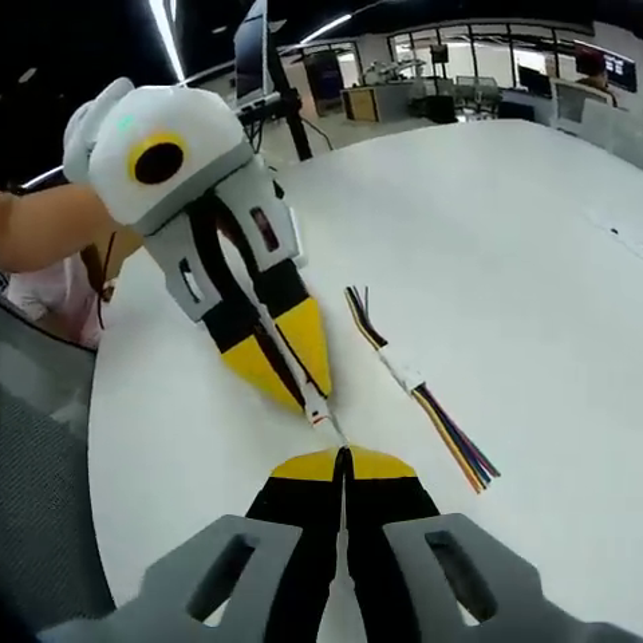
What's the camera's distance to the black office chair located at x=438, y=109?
325.5cm
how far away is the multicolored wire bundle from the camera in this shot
11.4cm
